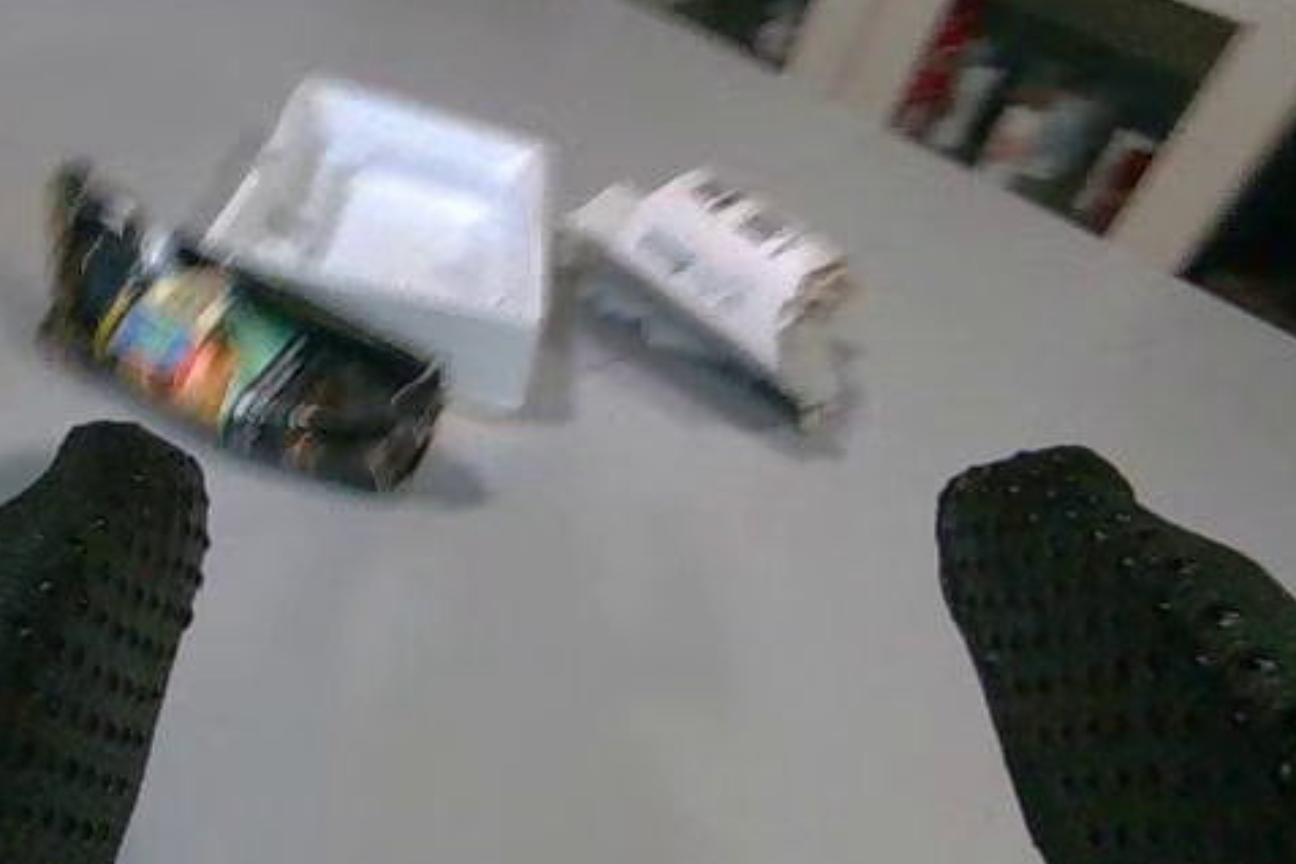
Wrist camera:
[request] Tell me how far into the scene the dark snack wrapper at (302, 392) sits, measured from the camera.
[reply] roughly 276 mm
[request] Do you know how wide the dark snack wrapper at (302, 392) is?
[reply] roughly 41 mm
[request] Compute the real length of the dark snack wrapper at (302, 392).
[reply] roughly 109 mm
